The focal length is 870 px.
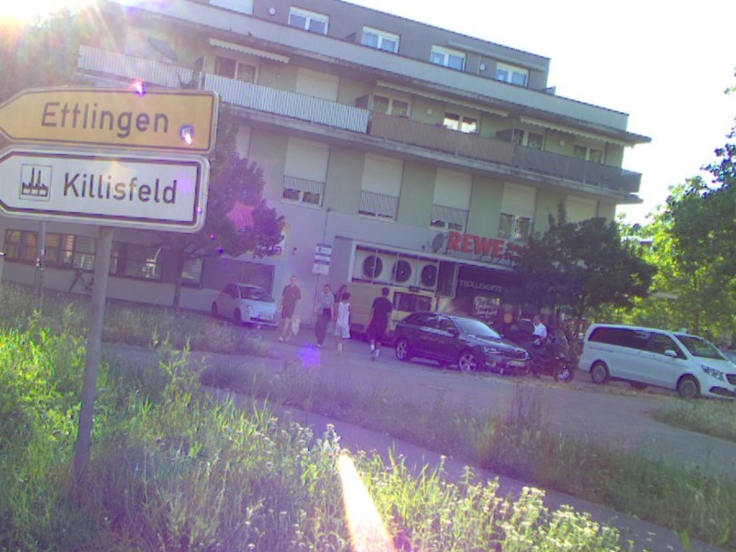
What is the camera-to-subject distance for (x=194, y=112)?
100 ft

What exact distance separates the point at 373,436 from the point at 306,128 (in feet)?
92.8

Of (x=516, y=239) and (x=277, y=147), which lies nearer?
(x=277, y=147)

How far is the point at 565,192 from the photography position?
145 feet

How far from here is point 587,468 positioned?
871cm

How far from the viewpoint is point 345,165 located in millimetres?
39207

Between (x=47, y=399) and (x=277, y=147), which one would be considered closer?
(x=47, y=399)

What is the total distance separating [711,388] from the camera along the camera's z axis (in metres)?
25.1

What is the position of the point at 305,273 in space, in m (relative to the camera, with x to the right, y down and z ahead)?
(-2.85, -0.11, 38.47)

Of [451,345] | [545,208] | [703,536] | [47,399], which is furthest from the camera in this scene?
[545,208]

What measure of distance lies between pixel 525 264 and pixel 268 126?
1296 centimetres

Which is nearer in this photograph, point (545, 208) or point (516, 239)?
point (516, 239)

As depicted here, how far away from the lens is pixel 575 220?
45540 mm

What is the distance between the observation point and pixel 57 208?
4740 millimetres

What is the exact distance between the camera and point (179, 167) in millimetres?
4665

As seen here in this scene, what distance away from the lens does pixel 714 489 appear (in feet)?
26.8

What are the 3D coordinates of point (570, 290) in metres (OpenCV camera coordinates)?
(8.29, 0.57, 37.94)

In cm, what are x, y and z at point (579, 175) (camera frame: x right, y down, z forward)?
(981, -456, 4335)

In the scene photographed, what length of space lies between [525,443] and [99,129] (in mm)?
28482

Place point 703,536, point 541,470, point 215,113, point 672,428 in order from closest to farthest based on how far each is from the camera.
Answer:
1. point 703,536
2. point 541,470
3. point 672,428
4. point 215,113

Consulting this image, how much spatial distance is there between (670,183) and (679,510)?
56884mm

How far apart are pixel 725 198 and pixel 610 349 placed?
9.08 metres

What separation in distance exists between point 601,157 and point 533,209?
16.2 feet
